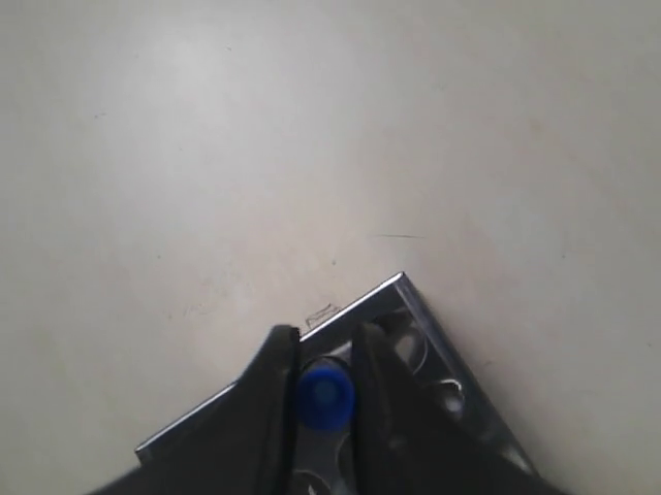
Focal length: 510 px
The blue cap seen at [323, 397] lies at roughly 101 mm from the camera.
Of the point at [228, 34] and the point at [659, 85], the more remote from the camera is the point at [228, 34].
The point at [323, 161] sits 258 mm from the camera.
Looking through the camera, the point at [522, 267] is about 233 mm away.
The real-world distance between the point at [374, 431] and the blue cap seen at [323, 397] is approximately 20 mm.
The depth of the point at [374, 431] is 83 mm.
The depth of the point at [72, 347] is 267 mm.
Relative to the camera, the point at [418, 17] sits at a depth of 261 mm.
